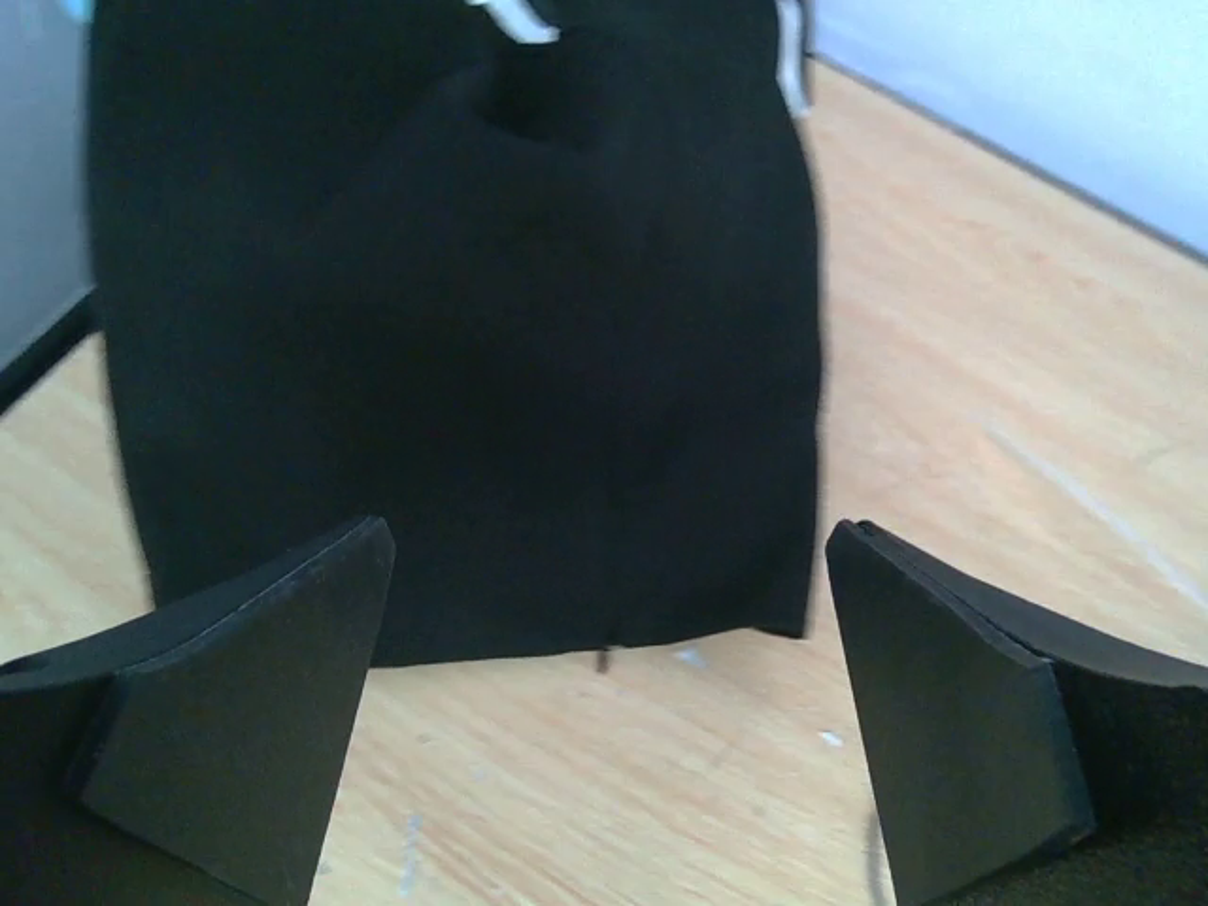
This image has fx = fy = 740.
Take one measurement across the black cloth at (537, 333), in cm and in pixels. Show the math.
Actual size ~ 26.9 cm
Endpoints: (106, 333), (818, 333)
Size in pixels = 818 - 106 = 712 px
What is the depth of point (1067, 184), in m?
0.487
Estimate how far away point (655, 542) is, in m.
0.291
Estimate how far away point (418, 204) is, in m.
0.216
